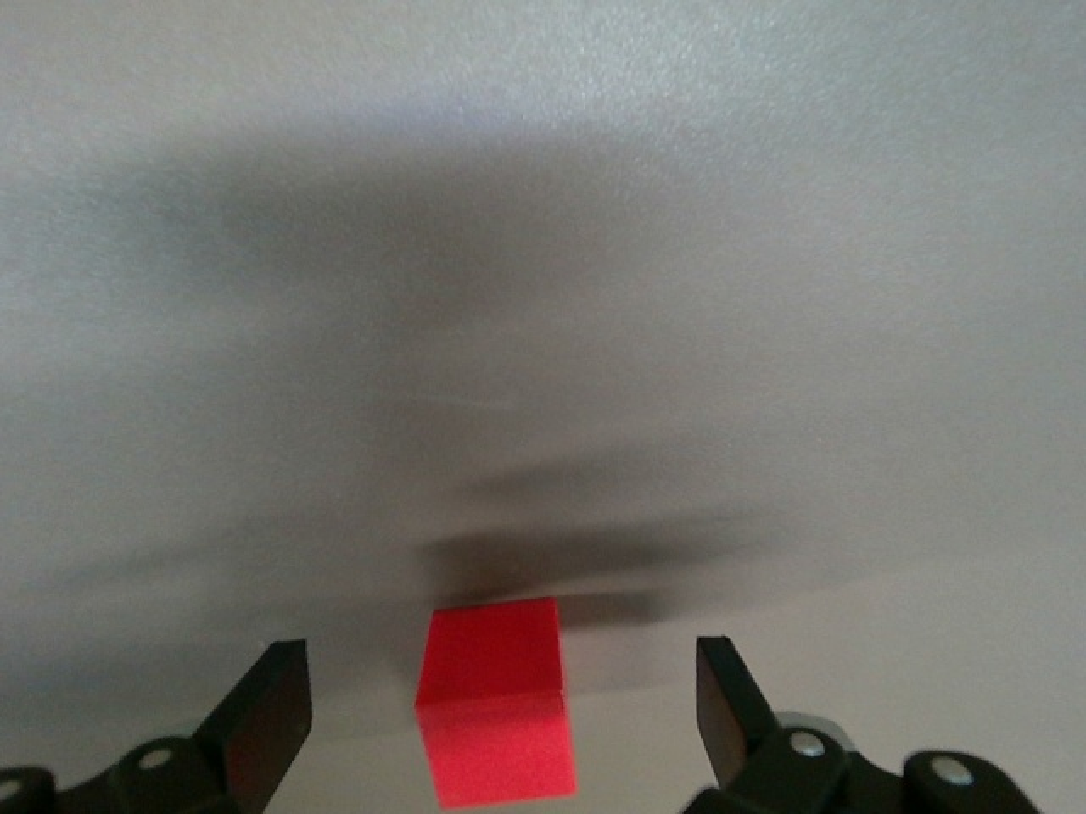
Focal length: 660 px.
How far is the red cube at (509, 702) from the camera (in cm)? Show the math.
Real size: about 3.5 cm
Endpoints: (416, 712), (565, 697)
Apparent size = sqrt((565 - 416)^2 + (712 - 697)^2) = 150 px
Depth = focal length * real size / apparent size = 660 * 3.5 / 150 = 15.4 cm
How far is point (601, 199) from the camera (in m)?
0.143
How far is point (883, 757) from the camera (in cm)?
21.0
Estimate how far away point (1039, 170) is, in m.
0.144
